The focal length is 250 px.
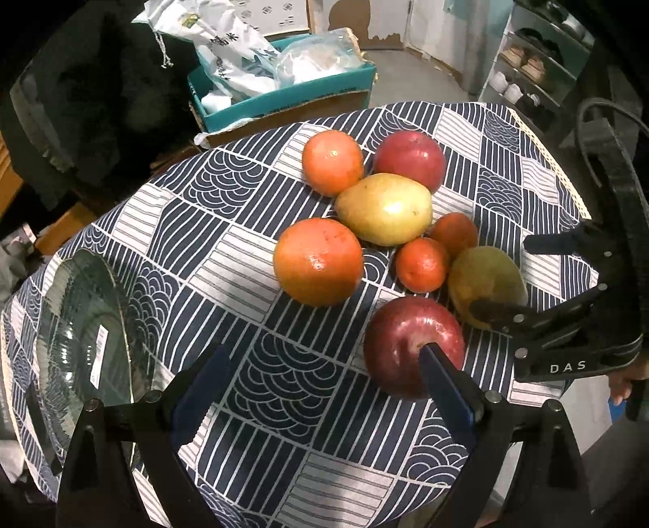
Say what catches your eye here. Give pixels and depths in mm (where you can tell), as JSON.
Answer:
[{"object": "glass plate", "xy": [81, 325]}, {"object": "teal box", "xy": [284, 94], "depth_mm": 339}, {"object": "patterned tablecloth", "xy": [227, 252], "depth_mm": 207}, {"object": "shoe rack", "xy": [527, 61]}]

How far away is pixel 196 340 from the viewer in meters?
0.171

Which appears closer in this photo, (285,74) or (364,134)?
(364,134)

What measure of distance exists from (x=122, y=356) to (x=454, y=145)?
465 mm

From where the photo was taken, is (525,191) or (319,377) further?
(525,191)

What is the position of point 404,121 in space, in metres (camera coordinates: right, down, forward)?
(0.103, -0.193, 0.261)

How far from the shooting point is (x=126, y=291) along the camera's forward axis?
19.7 cm

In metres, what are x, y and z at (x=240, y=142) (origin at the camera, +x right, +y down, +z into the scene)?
(-0.092, -0.146, 0.240)

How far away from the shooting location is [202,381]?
0.081 metres

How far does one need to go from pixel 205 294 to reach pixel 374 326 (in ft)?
0.436

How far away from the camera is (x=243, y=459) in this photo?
0.456 feet

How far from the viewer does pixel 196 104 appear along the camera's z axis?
336mm

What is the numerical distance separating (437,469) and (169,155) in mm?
873

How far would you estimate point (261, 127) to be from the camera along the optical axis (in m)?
0.381

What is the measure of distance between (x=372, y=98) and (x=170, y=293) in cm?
111.4

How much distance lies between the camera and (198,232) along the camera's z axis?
0.210m

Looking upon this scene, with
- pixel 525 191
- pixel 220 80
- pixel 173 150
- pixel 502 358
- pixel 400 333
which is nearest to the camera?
pixel 400 333

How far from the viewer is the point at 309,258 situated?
0.158m
